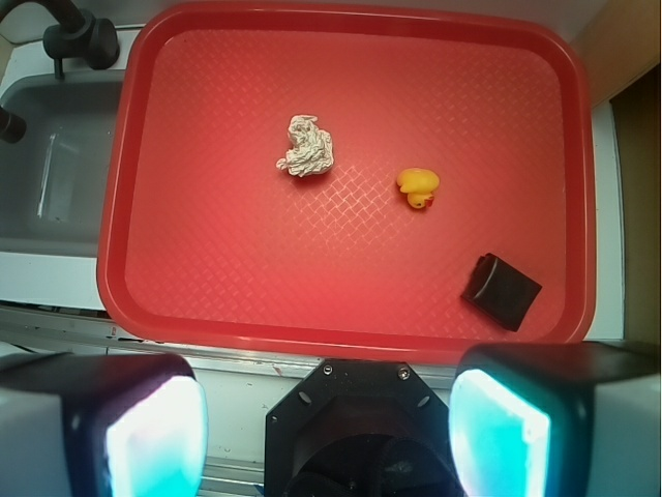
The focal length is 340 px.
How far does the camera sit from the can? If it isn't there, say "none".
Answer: none
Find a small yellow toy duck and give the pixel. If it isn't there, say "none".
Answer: column 419, row 186
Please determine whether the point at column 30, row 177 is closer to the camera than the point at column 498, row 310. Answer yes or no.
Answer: no
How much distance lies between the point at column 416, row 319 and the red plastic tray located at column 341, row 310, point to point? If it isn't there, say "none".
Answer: about 6.1 cm
